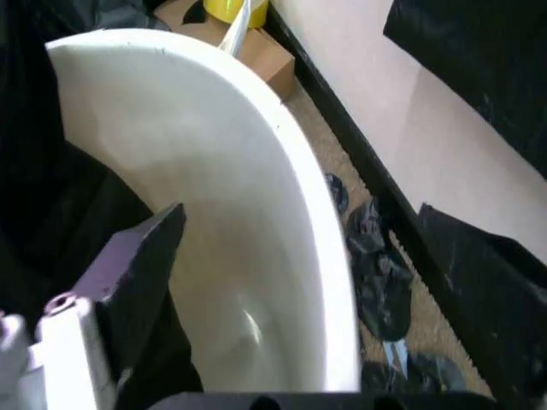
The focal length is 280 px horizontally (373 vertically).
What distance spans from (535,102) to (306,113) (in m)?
0.347

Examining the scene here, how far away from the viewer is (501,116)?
167 mm

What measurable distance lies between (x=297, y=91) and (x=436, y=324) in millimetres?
343

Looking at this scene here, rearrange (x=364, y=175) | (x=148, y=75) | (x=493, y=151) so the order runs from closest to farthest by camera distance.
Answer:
(x=148, y=75)
(x=493, y=151)
(x=364, y=175)

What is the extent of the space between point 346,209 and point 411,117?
14.2 centimetres

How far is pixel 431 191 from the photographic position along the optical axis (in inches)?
11.68

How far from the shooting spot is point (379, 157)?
365 millimetres

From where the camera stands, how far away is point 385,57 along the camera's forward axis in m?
0.299

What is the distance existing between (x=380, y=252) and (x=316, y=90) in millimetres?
218

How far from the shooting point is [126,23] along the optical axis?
0.484 metres

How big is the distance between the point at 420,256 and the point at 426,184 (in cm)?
8.0

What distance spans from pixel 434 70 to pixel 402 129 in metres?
0.117

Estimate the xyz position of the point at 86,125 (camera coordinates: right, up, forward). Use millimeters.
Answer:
(-113, 38, 170)

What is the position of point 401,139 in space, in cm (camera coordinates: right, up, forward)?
(15.1, 5.8, 31.7)

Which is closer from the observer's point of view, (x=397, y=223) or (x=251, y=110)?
(x=251, y=110)

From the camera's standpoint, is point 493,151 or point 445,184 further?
point 445,184

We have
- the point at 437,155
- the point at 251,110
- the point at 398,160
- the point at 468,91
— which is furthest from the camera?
the point at 398,160

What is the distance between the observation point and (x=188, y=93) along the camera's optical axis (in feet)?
0.493

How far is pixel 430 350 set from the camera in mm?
319

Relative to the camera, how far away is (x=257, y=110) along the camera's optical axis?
12.1 centimetres

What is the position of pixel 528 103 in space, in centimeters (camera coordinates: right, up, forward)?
(14.4, 4.3, 15.3)

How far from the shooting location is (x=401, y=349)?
323mm
